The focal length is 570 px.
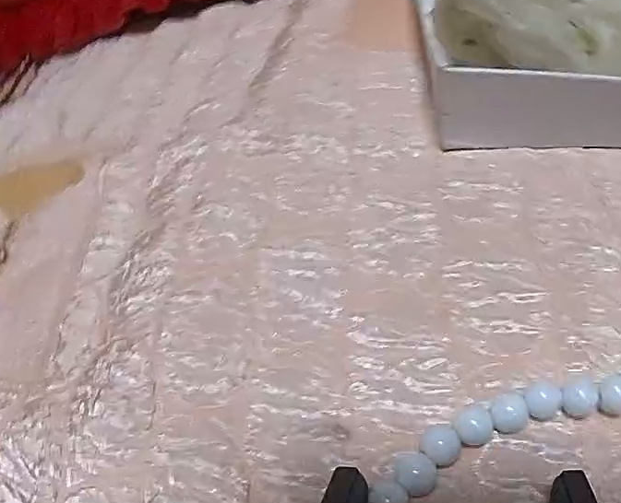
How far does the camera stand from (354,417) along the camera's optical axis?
13.2 centimetres

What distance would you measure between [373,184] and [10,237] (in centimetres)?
15.2

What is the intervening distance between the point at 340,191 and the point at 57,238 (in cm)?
11.1

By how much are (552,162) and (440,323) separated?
80 mm

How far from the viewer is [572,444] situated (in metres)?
0.115

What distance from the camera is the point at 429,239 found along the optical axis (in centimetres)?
16.8

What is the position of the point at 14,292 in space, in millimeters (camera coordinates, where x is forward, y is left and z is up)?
(194, 113, -10)

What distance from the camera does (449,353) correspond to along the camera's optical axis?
0.456 feet

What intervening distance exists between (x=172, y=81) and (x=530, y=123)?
0.176 metres

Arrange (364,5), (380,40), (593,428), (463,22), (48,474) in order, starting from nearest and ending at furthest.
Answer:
(593,428)
(48,474)
(463,22)
(380,40)
(364,5)

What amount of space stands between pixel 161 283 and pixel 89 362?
1.33 inches

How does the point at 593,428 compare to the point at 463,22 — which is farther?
the point at 463,22

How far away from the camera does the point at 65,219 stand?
0.215 metres

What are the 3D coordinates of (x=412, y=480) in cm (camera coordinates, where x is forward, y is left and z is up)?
(11.8, -2.1, -5.1)

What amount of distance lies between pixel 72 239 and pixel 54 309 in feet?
0.109

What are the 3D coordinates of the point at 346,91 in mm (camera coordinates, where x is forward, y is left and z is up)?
(232, -12, 67)

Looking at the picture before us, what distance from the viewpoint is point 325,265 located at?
0.168 m

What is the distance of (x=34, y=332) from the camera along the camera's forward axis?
17.7 cm

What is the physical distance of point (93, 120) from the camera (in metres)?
0.267

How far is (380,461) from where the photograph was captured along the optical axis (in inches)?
4.84

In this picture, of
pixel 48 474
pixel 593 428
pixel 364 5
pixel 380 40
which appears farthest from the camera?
pixel 364 5

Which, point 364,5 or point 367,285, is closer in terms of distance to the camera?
point 367,285

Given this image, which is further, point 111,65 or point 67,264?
point 111,65
